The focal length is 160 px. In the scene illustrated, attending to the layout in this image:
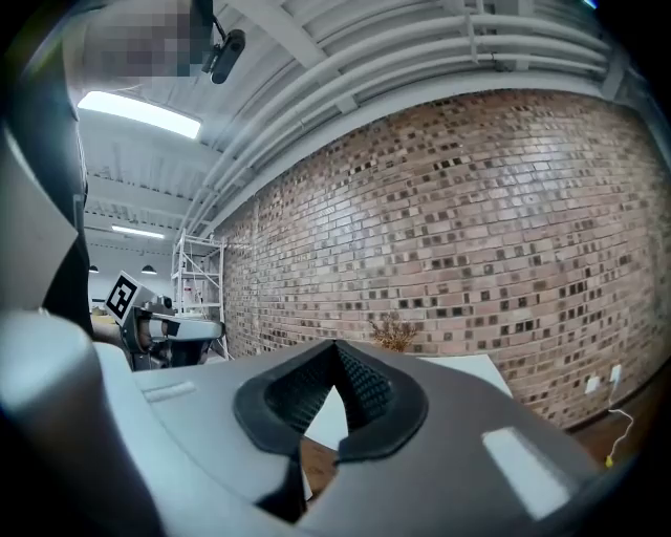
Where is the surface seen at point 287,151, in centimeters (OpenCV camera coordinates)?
(-52.3, -122.7, 148.0)

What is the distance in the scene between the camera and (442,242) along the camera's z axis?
27.54 inches

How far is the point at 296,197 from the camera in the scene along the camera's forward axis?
131.2 cm

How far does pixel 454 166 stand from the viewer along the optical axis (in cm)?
67.2

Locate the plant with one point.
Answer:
(393, 334)

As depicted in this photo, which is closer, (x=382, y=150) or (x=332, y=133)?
(x=382, y=150)

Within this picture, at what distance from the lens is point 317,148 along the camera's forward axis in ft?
4.069

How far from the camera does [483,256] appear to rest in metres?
0.587

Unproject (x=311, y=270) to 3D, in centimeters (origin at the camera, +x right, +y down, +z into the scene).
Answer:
(-17.2, 4.3, 112.8)

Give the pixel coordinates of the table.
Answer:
(480, 368)

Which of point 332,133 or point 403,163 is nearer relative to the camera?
point 403,163

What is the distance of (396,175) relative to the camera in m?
0.854

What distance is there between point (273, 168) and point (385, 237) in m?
1.561

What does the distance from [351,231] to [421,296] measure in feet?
1.828

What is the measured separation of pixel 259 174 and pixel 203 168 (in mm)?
742

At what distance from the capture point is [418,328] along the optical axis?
722 millimetres

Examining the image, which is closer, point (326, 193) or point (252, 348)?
point (326, 193)

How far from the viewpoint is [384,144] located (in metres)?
0.910

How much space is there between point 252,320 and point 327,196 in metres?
1.426
